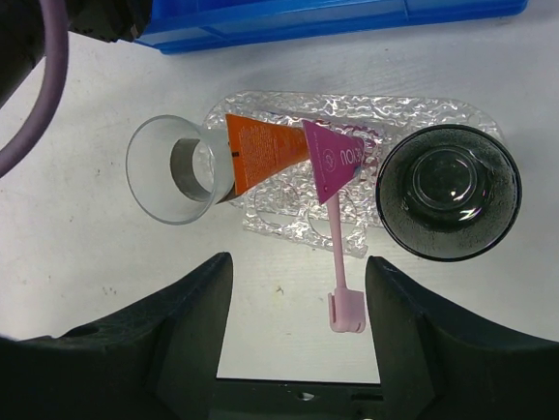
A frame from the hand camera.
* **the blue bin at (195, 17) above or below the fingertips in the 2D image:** above
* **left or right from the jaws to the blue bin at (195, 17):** left
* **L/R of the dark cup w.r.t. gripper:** right
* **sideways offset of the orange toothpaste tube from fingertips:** left by 2.3 centimeters
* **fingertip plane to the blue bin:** 21.6 centimeters
